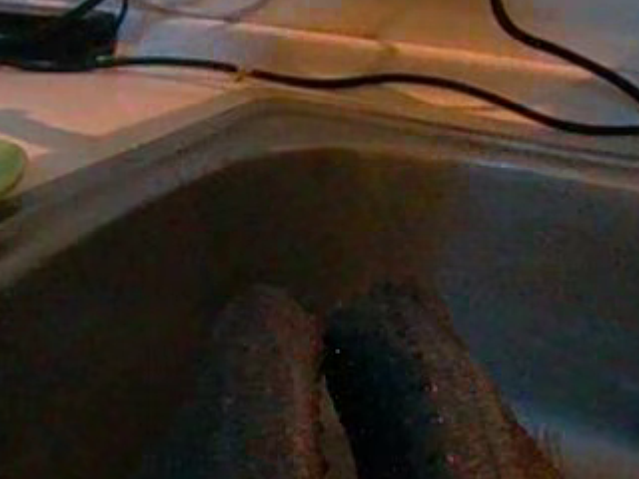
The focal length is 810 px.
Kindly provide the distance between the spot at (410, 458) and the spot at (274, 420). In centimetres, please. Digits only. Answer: 1.2
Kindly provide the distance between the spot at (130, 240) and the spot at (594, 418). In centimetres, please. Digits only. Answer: 30.7
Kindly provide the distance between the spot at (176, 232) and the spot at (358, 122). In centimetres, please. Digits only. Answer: 16.1
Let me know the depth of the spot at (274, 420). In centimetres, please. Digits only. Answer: 6.9
